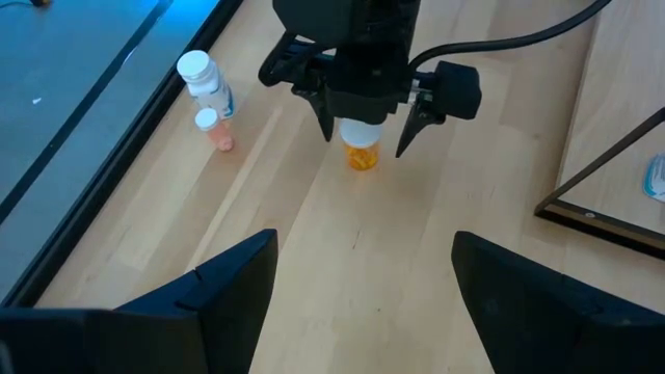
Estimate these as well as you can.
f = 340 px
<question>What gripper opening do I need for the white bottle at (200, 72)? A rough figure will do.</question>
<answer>about 4 centimetres</answer>
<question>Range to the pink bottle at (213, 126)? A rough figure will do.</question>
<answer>about 39 centimetres</answer>
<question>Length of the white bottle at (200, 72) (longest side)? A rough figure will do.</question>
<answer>about 9 centimetres</answer>
